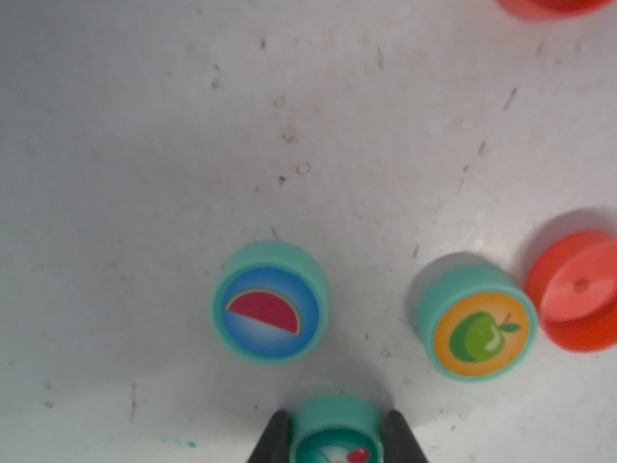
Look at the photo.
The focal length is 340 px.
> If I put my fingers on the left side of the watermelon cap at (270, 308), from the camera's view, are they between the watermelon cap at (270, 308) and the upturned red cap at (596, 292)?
No.
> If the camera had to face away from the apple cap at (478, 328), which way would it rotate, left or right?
Left.
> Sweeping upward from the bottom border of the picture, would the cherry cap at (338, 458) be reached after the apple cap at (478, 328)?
No.
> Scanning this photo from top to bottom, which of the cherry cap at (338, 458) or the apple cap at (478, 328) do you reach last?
The cherry cap.
